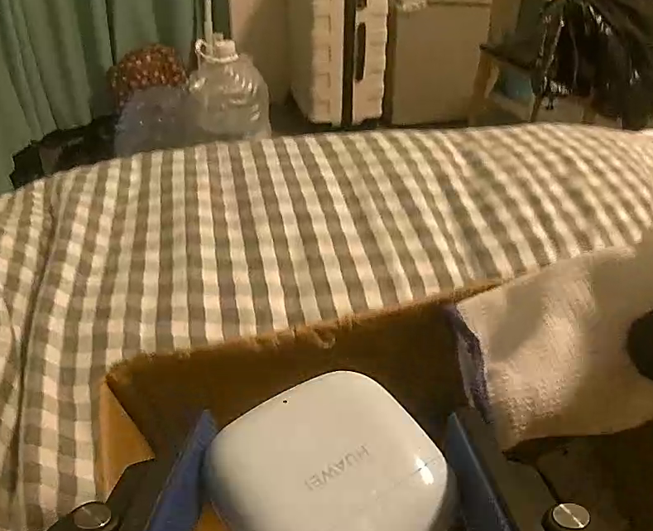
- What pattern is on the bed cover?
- Grey and white checks
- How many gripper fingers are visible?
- Two
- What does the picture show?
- A gripper is at a white Huawei case above an open cardboard box on a checked bed, with a white knitted item at the right and bottles and a curtain behind.
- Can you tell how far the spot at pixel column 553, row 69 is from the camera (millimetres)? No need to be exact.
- Approx. 1175 millimetres
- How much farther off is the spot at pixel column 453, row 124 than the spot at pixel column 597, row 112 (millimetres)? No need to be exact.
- Approx. 764 millimetres
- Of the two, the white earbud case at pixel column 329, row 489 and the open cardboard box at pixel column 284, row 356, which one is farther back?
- The open cardboard box
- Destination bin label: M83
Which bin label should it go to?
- It should go to the bin labelled M83.
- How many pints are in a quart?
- Two pints
